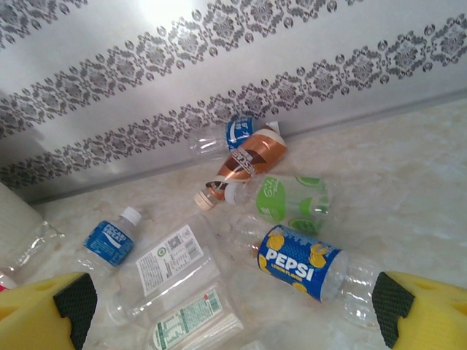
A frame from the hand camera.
Applying a synthetic depth-of-field filter focused right near the lens, which would lose less detail, the brown-labelled bottle at pixel x=248, y=164 or the blue-labelled Pepsi bottle at pixel x=302, y=274?
a. the brown-labelled bottle b. the blue-labelled Pepsi bottle
b
If my eyes are on the brown-labelled bottle at pixel x=248, y=164 and I'm where the camera is, should I glance right or left to spot the white-labelled bottle at pixel x=171, y=263?
a. right b. left
b
In 'the blue label at pixel x=109, y=244 is ___ the camera than the blue-labelled Pepsi bottle at pixel x=302, y=274', which phrase, closer to or farther from, would make the sentence wrong?
a. farther from b. closer to
b
Which of the blue-labelled Pepsi bottle at pixel x=302, y=274 or the brown-labelled bottle at pixel x=248, y=164 leaves more empty space between itself and the bottom of the image?
a. the brown-labelled bottle b. the blue-labelled Pepsi bottle
a
To pass between the green-labelled bottle at pixel x=288, y=200 and the blue label at pixel x=109, y=244 without going around either, which side of the green-labelled bottle at pixel x=288, y=200 should the fingers skim past, left or right?
a. left b. right
a
